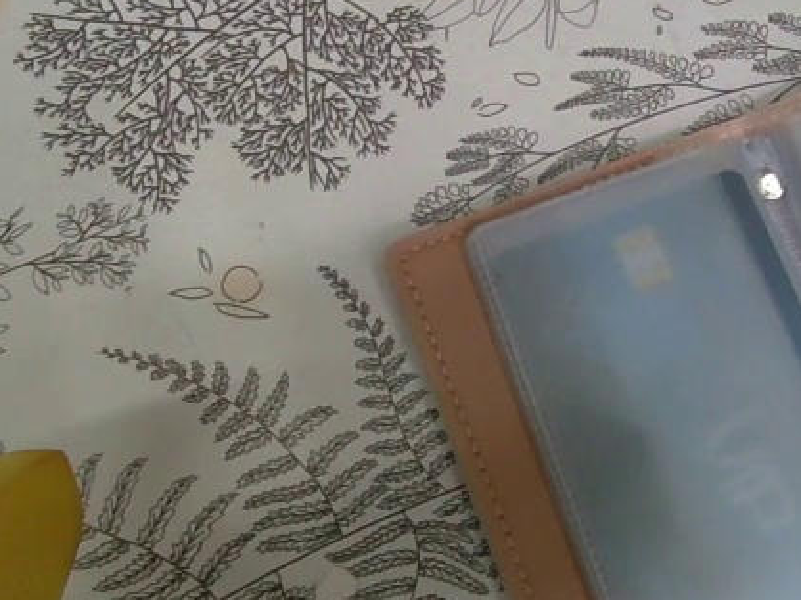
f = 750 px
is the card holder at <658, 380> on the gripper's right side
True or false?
true
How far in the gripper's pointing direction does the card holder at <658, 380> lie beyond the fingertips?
42 millimeters
